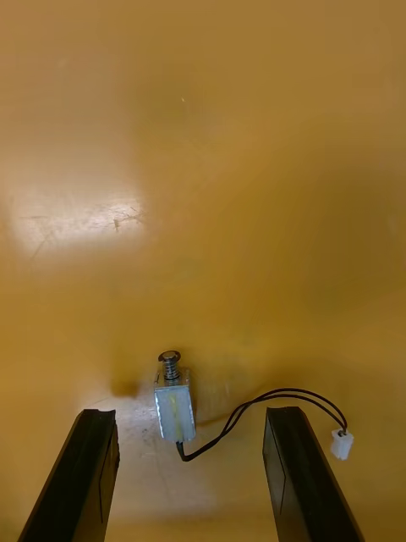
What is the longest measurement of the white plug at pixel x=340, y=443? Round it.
1 cm

